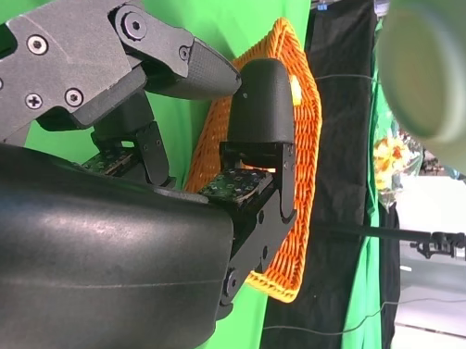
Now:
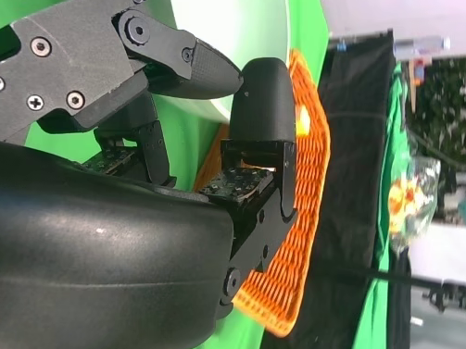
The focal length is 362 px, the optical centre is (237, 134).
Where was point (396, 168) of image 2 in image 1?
[382, 126]
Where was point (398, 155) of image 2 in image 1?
[384, 113]
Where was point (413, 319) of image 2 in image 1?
[403, 267]
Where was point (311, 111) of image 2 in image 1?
[302, 80]
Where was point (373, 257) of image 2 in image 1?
[365, 215]
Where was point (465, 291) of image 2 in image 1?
[451, 239]
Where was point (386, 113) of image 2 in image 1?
[371, 73]
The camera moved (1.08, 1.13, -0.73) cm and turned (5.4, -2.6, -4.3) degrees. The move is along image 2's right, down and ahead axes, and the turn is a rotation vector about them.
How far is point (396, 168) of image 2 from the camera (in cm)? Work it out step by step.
Match in image 1: (382, 126)
Lens distortion: small
Corrected for the turn = (382, 126) rotated by (-5.4, 2.6, 4.3) degrees = (401, 172)
Parallax in x = 401 - 396 = 5 px, too small to triangulate
Estimated depth ≈ 103.5 cm
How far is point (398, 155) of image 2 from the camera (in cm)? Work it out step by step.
Match in image 1: (384, 113)
Lens distortion: small
Corrected for the turn = (384, 113) rotated by (-5.4, 2.6, 4.3) degrees = (403, 159)
Parallax in x = 403 - 398 = 5 px, too small to triangulate
Estimated depth ≈ 106.1 cm
